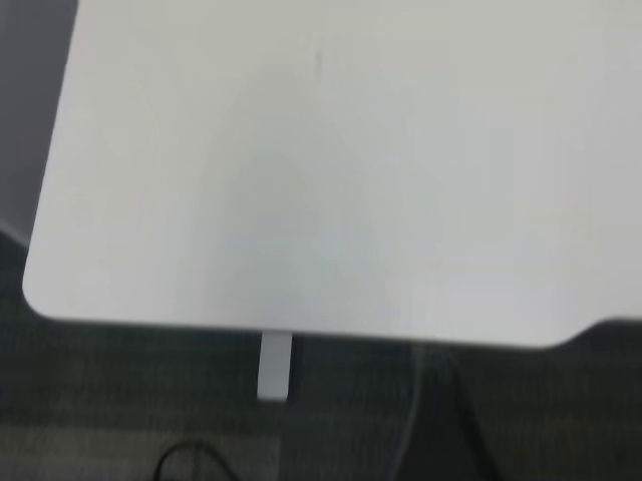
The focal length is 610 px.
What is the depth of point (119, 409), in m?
1.233
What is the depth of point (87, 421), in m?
1.227
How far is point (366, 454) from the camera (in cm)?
119.5
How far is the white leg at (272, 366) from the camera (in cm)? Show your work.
Physical size: about 6.1 cm
Edge pixels: (259, 366), (289, 368)
Apparent size = sqrt((289 - 259)^2 + (368 - 366)^2) = 30 px
Depth = focal length * physical size / apparent size = 610 * 6.1 / 30 = 124.0 cm
